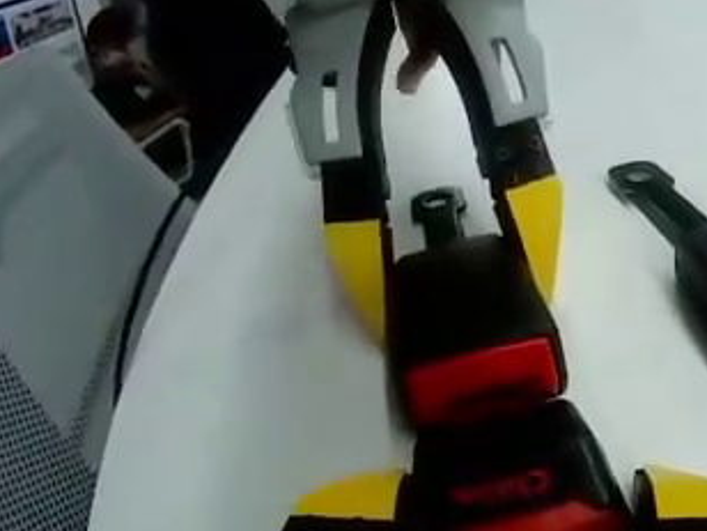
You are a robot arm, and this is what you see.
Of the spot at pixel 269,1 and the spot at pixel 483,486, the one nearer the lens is the spot at pixel 483,486.
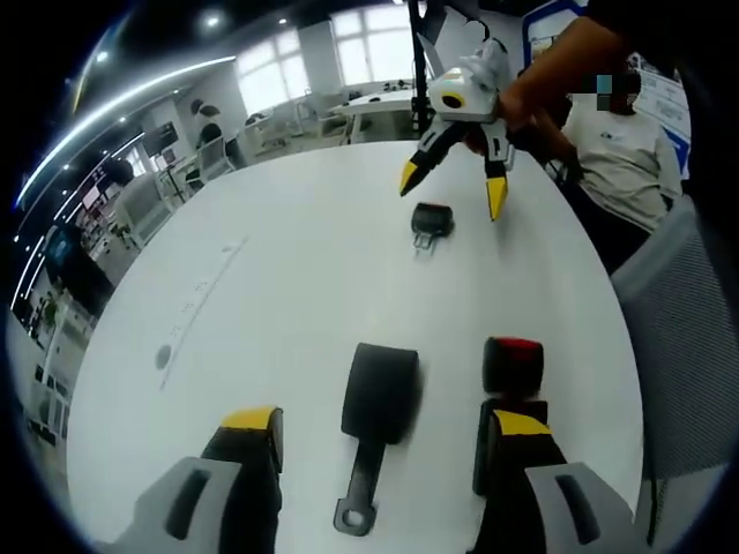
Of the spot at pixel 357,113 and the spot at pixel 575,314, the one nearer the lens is the spot at pixel 575,314.
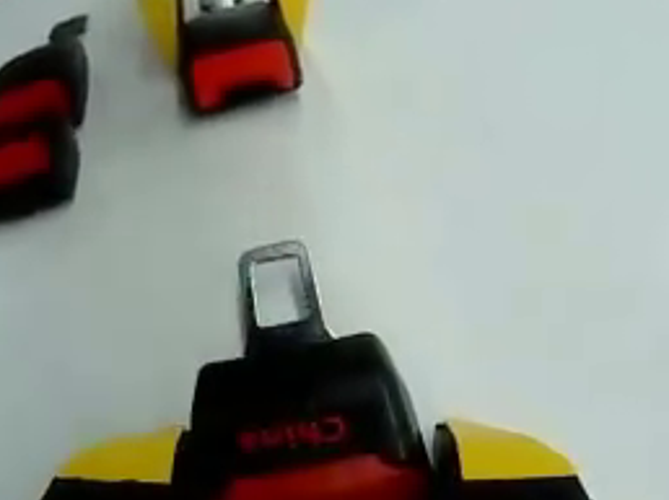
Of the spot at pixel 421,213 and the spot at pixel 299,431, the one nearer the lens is the spot at pixel 299,431.
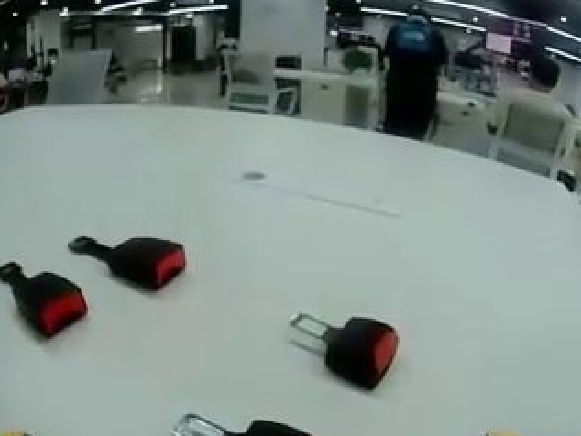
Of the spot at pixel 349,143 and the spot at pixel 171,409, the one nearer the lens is the spot at pixel 171,409.
